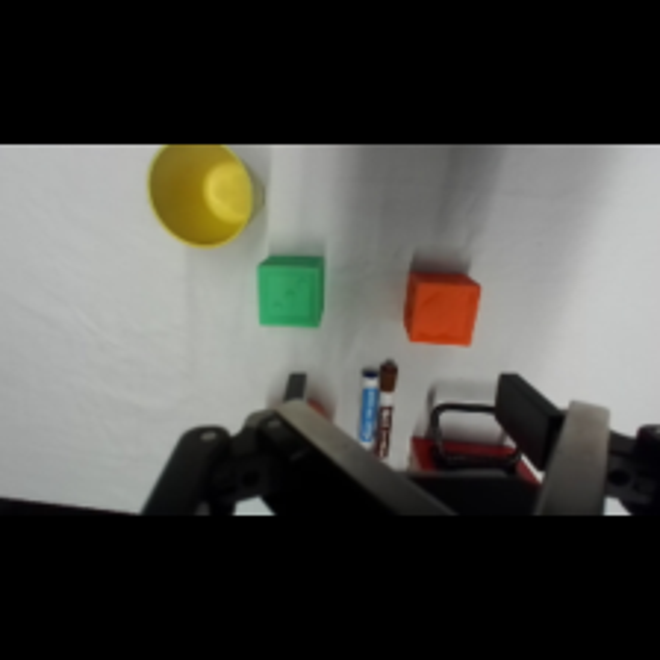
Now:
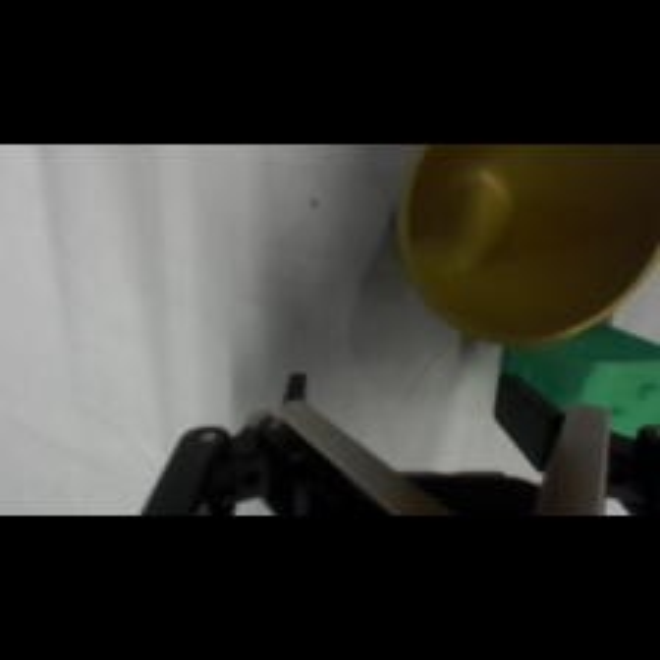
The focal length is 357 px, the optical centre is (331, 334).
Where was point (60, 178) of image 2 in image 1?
[27, 159]
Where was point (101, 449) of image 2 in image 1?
[56, 315]
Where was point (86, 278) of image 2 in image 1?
[44, 215]
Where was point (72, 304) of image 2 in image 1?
[36, 230]
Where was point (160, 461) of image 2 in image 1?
[89, 324]
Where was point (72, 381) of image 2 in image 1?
[38, 274]
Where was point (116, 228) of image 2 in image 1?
[58, 188]
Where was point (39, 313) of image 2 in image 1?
[19, 234]
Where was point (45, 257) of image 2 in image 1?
[21, 202]
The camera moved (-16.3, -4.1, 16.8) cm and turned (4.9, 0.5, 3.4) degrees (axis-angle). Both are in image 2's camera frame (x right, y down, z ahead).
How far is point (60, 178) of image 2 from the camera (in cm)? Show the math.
Same point in image 1: (27, 159)
Lens distortion: small
Without the rotation = (27, 159) rotated by (-4.9, -0.5, -3.4) degrees = (24, 212)
Shift in x = 24 − 60 = -36 px
Pixels from centre = 24 − 331 = -307 px
Depth = (focal length × move right − pixels from centre × move ahead) / shift = (357 × (-16.3) − (-307) × 16.8) / (-36) = (-5819.1 − (-5157.6)) / (-36) = -661.5 / (-36) = 18.4 cm
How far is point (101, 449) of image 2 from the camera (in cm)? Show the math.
Same point in image 1: (56, 315)
Lens distortion: small
Without the rotation = (56, 315) rotated by (-4.9, -0.5, -3.4) degrees = (51, 362)
Shift in y = 362 − 449 = -87 px
Pixels from centre = 362 − 334 = 28 px
Depth = (focal length × move down − pixels from centre × move ahead) / shift = (357 × (-4.1) − 28 × 16.8) / (-87) = (-1463.7 − 470.4) / (-87) = -1934.1 / (-87) = 22.2 cm
